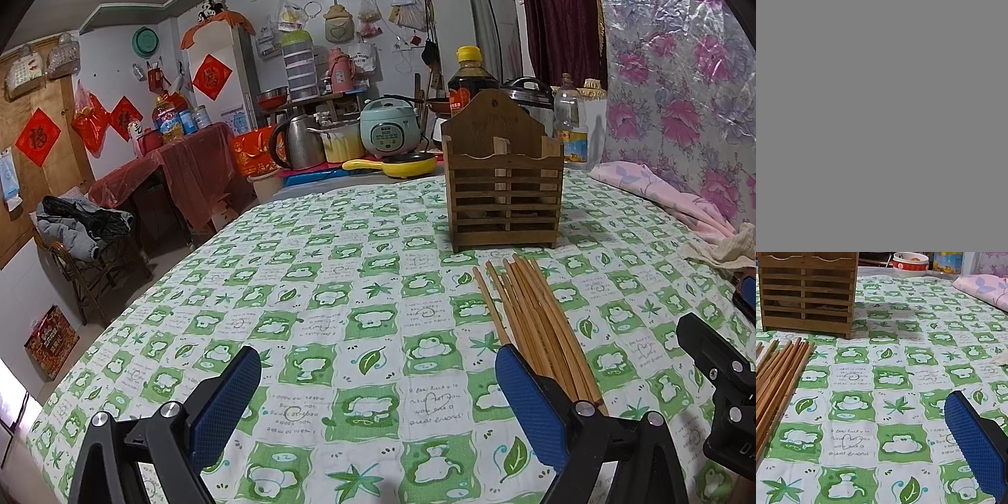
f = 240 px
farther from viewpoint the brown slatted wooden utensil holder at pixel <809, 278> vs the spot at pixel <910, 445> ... brown slatted wooden utensil holder at pixel <809, 278>
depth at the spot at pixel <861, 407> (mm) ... 238
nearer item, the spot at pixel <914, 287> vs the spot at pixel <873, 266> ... spot at pixel <914, 287>
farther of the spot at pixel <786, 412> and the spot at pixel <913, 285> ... spot at pixel <913, 285>
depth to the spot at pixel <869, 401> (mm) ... 245
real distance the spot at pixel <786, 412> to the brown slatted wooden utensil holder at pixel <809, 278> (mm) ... 188
